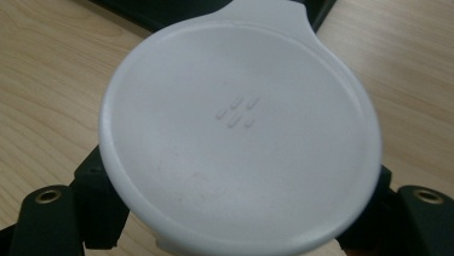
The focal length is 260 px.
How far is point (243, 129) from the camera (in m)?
0.07
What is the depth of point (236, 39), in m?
0.08
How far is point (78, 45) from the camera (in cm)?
24.4
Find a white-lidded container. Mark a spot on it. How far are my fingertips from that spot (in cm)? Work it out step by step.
Where the fingertips would meet: pixel (217, 140), depth ≈ 11.2 cm
White-lidded container: pixel (241, 137), depth ≈ 6.5 cm
Ahead = object depth − fingertip depth = 6.5 − 11.2 = -4.7 cm
Right of the fingertips ≈ 0.2 cm
Down from the fingertips ≈ -0.3 cm
Distance = √(ahead² + right² + down²) = √((-4.7)² + 0.2² + (-0.3)²) = 4.7 cm
